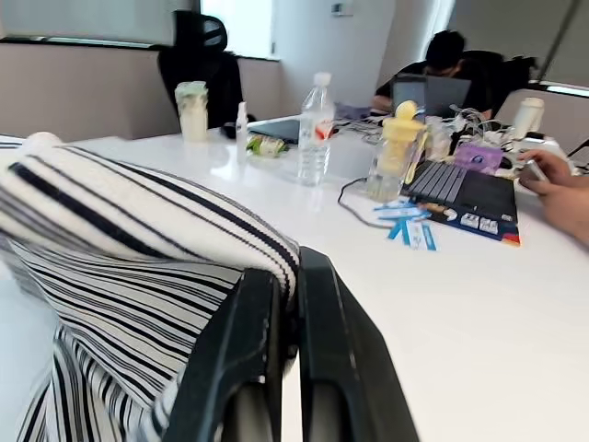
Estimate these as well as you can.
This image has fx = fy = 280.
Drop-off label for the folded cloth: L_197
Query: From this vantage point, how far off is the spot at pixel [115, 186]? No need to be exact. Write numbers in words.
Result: Ninety-one millimetres
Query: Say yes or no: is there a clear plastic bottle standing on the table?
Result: Yes, a clear plastic bottle is standing on the table.
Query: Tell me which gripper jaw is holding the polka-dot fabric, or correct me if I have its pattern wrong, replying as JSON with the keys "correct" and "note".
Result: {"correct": false, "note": "The fabric held in the gripper is striped, not polka-dot."}
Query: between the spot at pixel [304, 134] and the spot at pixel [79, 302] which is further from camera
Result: The spot at pixel [304, 134]
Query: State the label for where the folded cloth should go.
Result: The folded cloth should go to L_197.
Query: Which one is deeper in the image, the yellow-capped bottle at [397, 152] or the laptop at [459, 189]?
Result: The laptop
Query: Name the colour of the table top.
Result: The table top is white.
